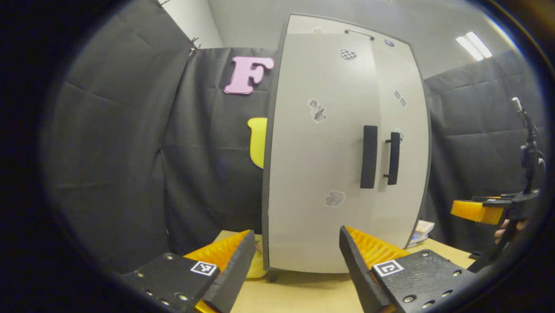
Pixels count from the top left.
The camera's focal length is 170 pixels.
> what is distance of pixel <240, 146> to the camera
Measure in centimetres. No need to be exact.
96cm
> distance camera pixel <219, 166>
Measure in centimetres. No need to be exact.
94cm
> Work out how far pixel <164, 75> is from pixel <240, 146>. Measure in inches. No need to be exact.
29in
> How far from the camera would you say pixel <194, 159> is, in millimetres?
910mm
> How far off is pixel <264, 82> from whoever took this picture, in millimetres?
988mm
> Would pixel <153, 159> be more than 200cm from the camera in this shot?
No
